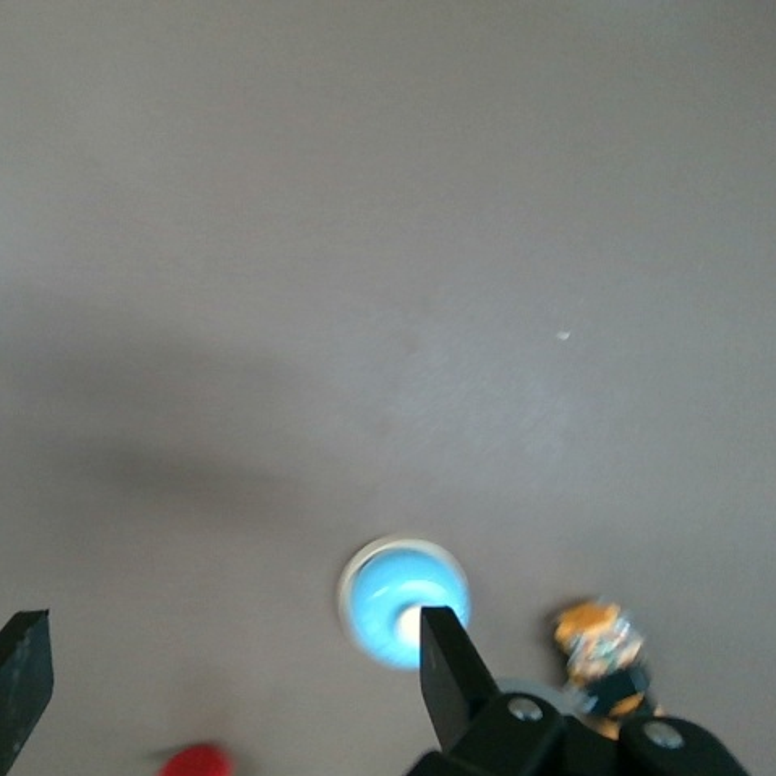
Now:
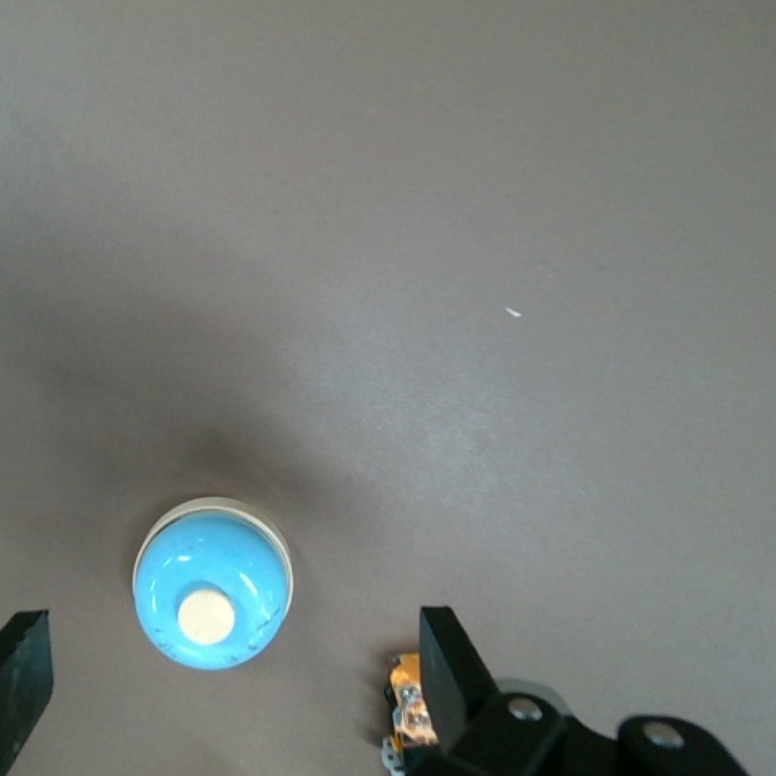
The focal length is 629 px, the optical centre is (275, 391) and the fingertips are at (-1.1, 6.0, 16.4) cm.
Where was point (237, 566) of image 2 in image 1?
[426, 584]
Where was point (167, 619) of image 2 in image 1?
[387, 637]
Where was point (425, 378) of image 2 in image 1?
[512, 403]
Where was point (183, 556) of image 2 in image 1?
[384, 588]
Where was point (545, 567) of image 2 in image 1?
[646, 517]
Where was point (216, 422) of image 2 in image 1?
[369, 482]
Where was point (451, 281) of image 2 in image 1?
[509, 326]
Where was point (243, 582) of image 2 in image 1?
[435, 593]
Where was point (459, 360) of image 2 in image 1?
[533, 382]
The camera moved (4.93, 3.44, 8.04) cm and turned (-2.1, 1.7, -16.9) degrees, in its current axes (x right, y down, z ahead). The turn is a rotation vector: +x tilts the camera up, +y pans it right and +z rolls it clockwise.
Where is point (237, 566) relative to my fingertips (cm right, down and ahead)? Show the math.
In image 1: (426, 584)
Lens distortion: small
With the camera's turn undone = (426, 584) rotated by (2.1, -1.7, 16.9) degrees = (347, 591)
Parallax in x = 347 − 237 = 110 px
Pixels from centre = 347 − 275 = 72 px
Depth = (focal length × move right − pixels from centre × move ahead) / parallax = (629 × 4.93 − 72 × 8.04) / 110 = (3100.97 − 578.88) / 110 = 2522.09 / 110 = 22.9 cm
Right of the camera = (x − centre x) × depth / focal length = (237 − 275) × 22.9 / 629 = -1.4 cm
Down from the camera = (y − centre y) × depth / focal length = (566 − 391) × 22.9 / 629 = 6.4 cm
Offset = (right, down, depth) − fingertips = (-1.4, 6.4, 22.9) − (-1.1, 6.0, 16.4) = (-0.3, 0.4, 6.5) cm
If I closed now, would that point be between the fingertips? no
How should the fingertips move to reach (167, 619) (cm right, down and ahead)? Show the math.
In image 1: (387, 637)
Lens distortion: small
With the camera's turn undone = (387, 637) rotated by (2.1, -1.7, 16.9) degrees = (295, 629)
Parallax in x = 295 − 167 = 128 px
Pixels from centre = 295 − 275 = 20 px
Depth = (focal length × move right − pixels from centre × move ahead) / parallax = (629 × 4.93 − 20 × 8.04) / 128 = (3100.97 − 160.8) / 128 = 2940.17 / 128 = 23.0 cm
Right of the camera = (x − centre x) × depth / focal length = (167 − 275) × 23.0 / 629 = -3.9 cm
Down from the camera = (y − centre y) × depth / focal length = (619 − 391) × 23.0 / 629 = 8.3 cm
Offset = (right, down, depth) − fingertips = (-3.9, 8.3, 23.0) − (-1.1, 6.0, 16.4) = (-2.8, 2.3, 6.6) cm
If I closed now, would that point be between the fingertips? no
